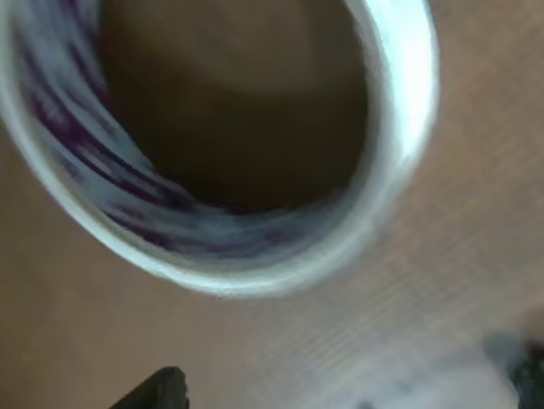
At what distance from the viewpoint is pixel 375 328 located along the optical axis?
15.8cm

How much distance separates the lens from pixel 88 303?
19.9cm

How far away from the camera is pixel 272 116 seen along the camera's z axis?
14.3cm

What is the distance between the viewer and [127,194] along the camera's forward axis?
0.503 feet

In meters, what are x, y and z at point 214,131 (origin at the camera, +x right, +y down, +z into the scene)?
(-0.014, -0.018, 0.151)

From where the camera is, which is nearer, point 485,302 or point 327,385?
point 485,302

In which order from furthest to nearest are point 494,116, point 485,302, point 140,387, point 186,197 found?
point 186,197 → point 485,302 → point 494,116 → point 140,387

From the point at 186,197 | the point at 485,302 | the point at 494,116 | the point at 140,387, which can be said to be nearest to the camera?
the point at 140,387

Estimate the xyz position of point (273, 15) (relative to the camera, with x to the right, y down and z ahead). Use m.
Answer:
(0.001, -0.041, 0.131)

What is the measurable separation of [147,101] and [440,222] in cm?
7.8

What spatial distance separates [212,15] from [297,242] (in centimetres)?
5.5

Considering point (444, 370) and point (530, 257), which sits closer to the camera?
point (530, 257)

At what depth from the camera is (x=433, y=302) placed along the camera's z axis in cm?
14.7

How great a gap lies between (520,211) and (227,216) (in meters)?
0.073

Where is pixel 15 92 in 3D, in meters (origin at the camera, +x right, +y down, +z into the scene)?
(-0.055, -0.025, 0.139)

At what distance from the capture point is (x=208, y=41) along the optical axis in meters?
0.141

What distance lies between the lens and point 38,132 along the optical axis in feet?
0.469

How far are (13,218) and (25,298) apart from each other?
0.099 ft

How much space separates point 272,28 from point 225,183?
42 millimetres

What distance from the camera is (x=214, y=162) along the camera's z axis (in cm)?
15.5

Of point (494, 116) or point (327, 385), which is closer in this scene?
point (494, 116)

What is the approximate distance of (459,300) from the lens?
0.144 metres

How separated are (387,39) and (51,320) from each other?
15.5 centimetres
